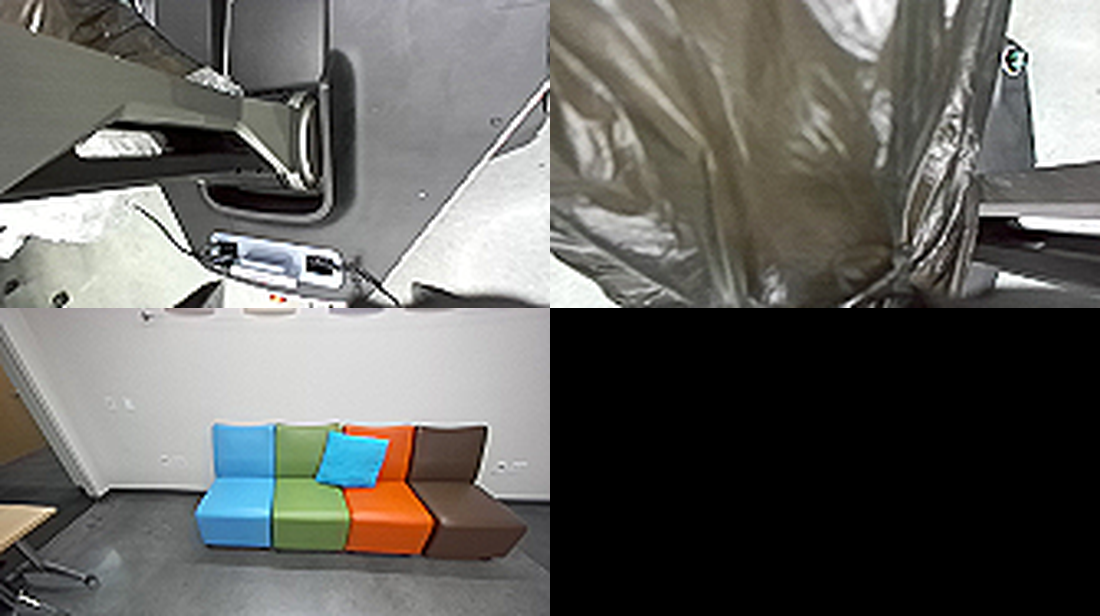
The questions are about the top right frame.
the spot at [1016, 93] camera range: 55.9 cm.
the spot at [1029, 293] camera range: 10.5 cm.
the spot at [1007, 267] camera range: 22.4 cm.
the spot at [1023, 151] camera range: 55.3 cm.
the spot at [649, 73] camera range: 10.9 cm.
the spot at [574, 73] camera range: 10.6 cm.
